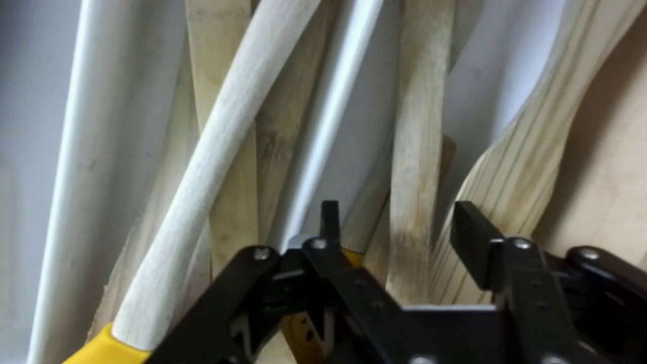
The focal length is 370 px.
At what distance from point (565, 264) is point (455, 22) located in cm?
11.7

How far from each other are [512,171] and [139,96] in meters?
0.168

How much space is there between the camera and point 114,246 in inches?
7.34

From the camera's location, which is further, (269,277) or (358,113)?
(358,113)

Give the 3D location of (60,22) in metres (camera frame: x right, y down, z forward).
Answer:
(-0.112, -0.068, 0.157)

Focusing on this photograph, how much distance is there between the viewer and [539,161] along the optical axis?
0.511ft

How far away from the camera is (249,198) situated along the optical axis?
157 mm

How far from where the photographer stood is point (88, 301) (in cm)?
18.1

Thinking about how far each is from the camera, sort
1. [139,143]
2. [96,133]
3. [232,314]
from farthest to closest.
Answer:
1. [139,143]
2. [96,133]
3. [232,314]

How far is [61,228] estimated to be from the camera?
150mm

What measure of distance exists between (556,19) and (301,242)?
0.163 meters

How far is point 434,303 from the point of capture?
18.2 cm

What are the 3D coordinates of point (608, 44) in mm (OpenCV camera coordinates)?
(110, -54, 144)

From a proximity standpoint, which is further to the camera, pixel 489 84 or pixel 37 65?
pixel 489 84

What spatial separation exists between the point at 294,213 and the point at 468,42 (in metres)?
0.120

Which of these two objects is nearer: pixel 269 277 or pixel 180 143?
pixel 269 277

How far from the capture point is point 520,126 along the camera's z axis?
0.154 meters

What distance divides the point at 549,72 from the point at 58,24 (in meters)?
0.204

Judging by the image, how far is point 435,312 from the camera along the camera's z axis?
95mm

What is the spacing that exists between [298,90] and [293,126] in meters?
0.016

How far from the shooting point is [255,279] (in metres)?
0.104

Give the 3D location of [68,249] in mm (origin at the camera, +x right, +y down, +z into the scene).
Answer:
(-109, 28, 158)

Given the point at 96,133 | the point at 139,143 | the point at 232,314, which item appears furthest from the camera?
the point at 139,143
